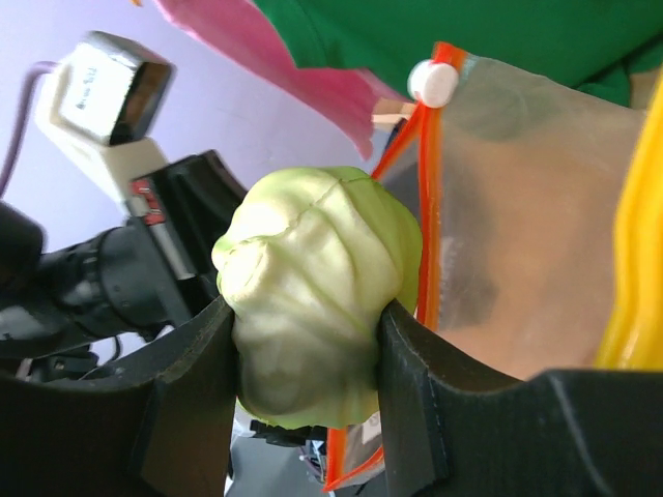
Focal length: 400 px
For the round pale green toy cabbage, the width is 6.1cm.
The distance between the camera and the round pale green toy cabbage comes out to 11.5cm.
